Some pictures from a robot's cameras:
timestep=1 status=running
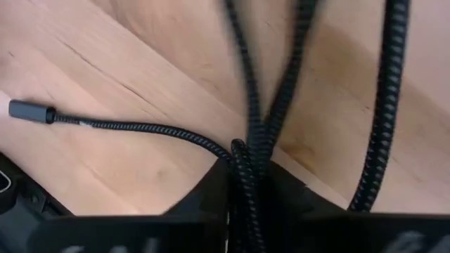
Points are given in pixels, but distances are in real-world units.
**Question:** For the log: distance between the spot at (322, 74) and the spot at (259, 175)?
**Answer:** approximately 4.4cm

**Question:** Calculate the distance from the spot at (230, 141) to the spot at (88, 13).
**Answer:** approximately 8.1cm

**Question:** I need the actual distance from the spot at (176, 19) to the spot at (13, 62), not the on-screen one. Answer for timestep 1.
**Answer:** approximately 9.4cm

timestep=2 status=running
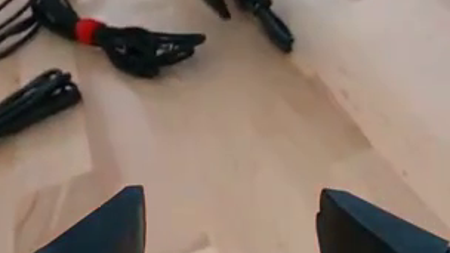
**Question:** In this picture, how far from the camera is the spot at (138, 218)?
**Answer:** approximately 9.1cm

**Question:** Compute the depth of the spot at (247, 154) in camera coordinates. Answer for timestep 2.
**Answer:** approximately 25.9cm

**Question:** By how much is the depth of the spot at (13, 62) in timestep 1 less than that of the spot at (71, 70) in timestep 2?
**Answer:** 24.9cm

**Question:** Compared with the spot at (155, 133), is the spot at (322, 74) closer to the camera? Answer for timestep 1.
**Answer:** yes

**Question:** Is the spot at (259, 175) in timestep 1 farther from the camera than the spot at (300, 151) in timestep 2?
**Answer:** no

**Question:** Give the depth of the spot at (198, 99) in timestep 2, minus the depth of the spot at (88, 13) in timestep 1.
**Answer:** 20.9cm

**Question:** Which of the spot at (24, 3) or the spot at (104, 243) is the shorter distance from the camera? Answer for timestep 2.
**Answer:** the spot at (104, 243)

